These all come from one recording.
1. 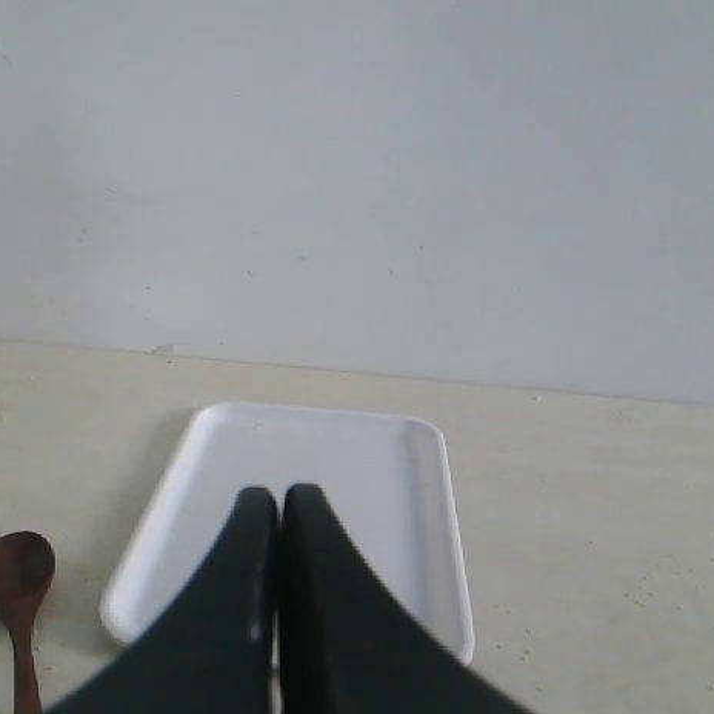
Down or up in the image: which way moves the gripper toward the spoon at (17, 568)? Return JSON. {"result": "down"}
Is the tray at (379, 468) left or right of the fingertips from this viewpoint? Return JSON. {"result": "right"}
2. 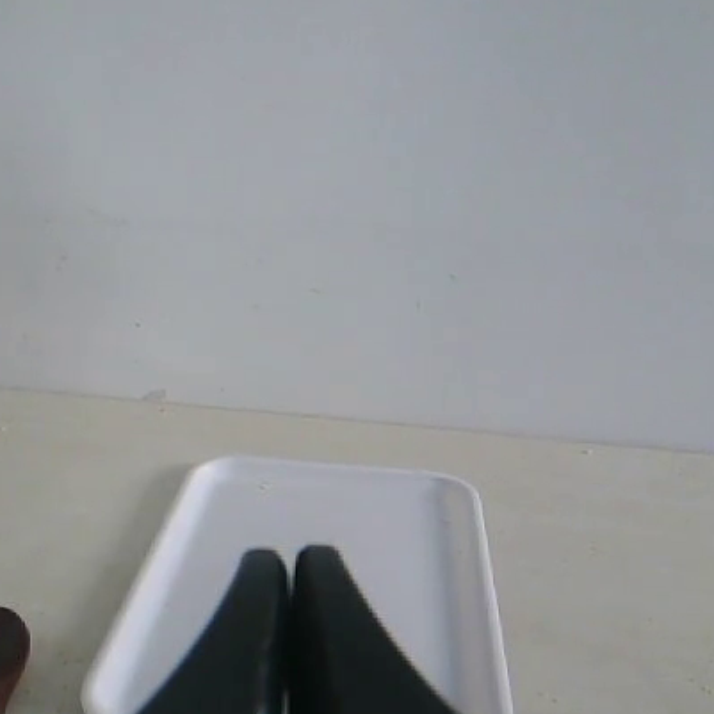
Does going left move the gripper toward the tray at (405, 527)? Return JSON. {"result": false}
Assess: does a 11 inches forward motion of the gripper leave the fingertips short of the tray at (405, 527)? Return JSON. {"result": true}
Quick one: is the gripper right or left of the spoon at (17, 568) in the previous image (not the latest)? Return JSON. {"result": "right"}
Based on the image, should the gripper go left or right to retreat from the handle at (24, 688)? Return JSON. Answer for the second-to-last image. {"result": "right"}
